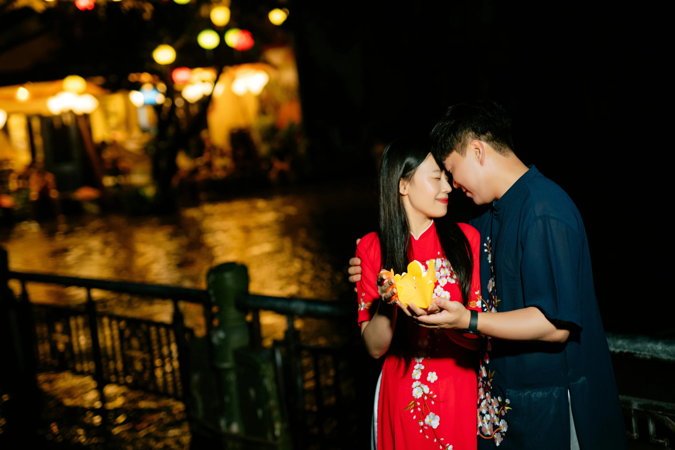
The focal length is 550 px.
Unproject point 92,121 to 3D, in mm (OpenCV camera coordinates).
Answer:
(-11953, -5036, 26672)

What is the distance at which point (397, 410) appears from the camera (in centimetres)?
229

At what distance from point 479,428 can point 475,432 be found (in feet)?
0.22

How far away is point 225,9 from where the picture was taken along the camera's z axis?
1664cm

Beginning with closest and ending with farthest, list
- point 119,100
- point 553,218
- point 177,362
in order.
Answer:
1. point 553,218
2. point 177,362
3. point 119,100

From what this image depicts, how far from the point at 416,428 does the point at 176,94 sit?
55.8 ft

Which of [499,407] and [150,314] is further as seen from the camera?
[150,314]

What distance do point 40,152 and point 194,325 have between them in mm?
20136

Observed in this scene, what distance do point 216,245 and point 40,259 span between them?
3875 millimetres

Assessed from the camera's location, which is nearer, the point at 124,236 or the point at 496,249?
the point at 496,249

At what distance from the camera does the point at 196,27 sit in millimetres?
17312

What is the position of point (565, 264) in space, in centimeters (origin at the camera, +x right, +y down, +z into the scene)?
(78, 14, 188)

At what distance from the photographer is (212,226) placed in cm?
1429

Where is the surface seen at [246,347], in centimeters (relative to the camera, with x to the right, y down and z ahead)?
(-67, 90, 402)

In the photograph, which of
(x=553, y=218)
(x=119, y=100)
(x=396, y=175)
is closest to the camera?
(x=553, y=218)

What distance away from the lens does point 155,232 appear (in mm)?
14312

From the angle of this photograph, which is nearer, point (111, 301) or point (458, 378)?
point (458, 378)

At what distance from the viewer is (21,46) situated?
53.2ft

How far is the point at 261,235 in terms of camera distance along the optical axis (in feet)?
41.1

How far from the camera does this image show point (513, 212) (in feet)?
6.66

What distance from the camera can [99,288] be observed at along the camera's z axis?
16.9ft

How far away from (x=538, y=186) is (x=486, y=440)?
1.02 m

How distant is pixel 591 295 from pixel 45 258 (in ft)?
40.9
